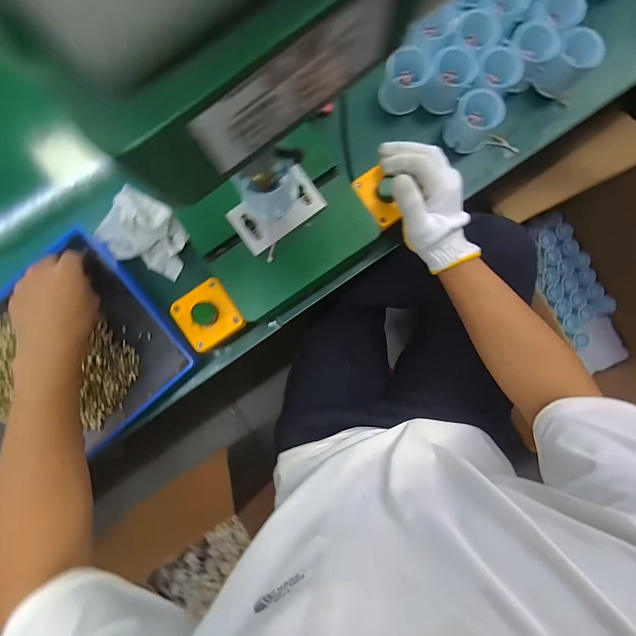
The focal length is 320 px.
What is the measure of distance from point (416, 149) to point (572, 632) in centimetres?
41.0

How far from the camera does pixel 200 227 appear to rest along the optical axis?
1.225 ft

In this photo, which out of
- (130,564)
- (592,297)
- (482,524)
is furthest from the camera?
(592,297)

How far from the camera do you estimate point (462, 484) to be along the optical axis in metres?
0.332

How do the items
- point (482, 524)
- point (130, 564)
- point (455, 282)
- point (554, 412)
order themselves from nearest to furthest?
point (482, 524)
point (554, 412)
point (455, 282)
point (130, 564)

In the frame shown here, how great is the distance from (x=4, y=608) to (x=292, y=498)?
0.906 ft

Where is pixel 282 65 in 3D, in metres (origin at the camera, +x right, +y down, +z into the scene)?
(-0.011, -0.078, 0.099)

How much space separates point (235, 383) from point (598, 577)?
1.159 metres

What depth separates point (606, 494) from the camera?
246 millimetres

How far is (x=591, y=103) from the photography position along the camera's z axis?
0.453m

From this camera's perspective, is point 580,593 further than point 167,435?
No

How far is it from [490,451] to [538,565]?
0.269 m

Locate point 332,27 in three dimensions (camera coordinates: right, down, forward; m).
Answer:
(0.005, -0.091, 0.101)

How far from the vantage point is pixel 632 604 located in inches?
6.93

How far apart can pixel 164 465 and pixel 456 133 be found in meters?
1.236

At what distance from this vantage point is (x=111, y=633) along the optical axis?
0.254m

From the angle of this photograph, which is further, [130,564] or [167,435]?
[167,435]

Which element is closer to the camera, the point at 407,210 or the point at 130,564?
the point at 407,210

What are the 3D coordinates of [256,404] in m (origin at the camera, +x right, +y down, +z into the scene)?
(-0.232, 0.323, 1.206)

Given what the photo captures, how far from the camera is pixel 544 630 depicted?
18.3 cm

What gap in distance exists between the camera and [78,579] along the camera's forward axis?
28.5 cm

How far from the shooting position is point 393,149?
0.369 meters

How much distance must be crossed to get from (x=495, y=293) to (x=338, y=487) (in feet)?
1.012
